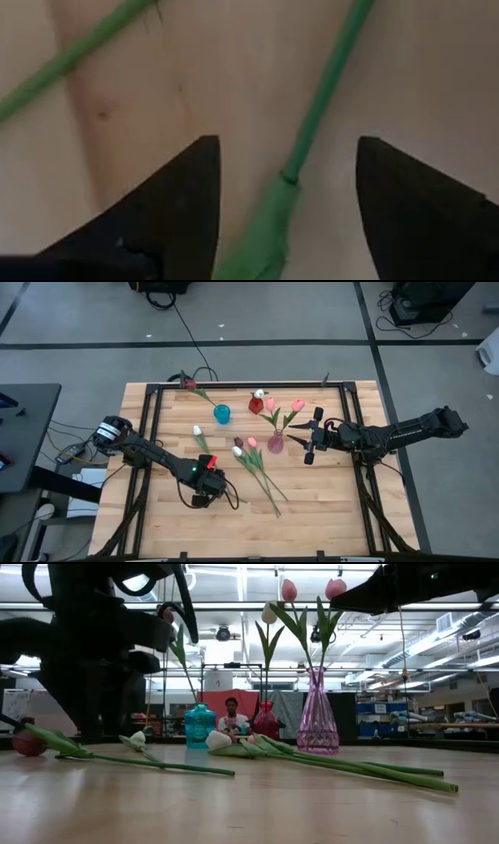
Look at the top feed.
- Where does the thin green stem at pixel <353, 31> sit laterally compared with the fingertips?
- 1.5 cm to the right
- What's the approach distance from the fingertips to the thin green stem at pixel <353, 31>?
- 2.2 cm
